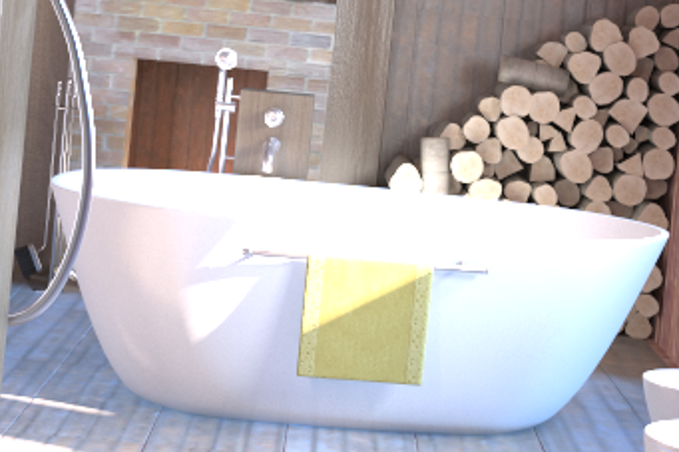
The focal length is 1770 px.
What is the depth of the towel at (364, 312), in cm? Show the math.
Opposite edges: (303, 314), (427, 326)
Actual span ≈ 36.2 cm
Span in the image = √((427 − 303)² + (326 − 314)²) = 125 px
Distance = focal length × actual span ÷ span in the image = 1770 × 36.2 ÷ 125 = 512.6 cm
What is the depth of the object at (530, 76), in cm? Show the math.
Opposite edges: (498, 69), (573, 82)
Actual span ≈ 32.2 cm
Span in the image = √((573 − 498)² + (82 − 69)²) = 76 px
Distance = focal length × actual span ÷ span in the image = 1770 × 32.2 ÷ 76 = 749.9 cm
